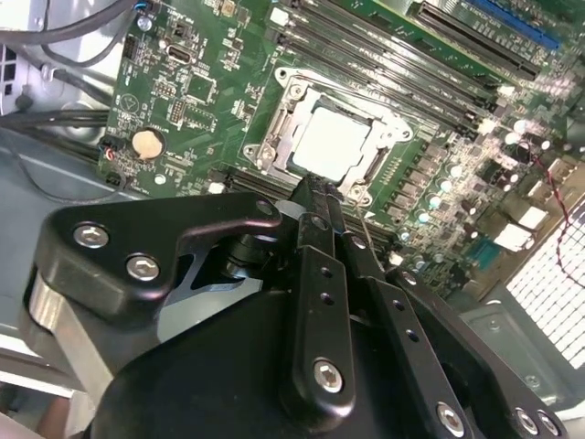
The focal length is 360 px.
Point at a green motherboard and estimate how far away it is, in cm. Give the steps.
Position in the image: (466, 86)
Endpoints: (101, 145), (577, 145)
Size in the image = 577 − 101 = 476 px
True size ≈ 32.2 cm
Distance from the camera = focal length × true size / size in the image = 360 × 32.2 / 476 = 24.4 cm
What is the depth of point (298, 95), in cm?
23.1
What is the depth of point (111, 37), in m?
0.232
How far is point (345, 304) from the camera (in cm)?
8.4
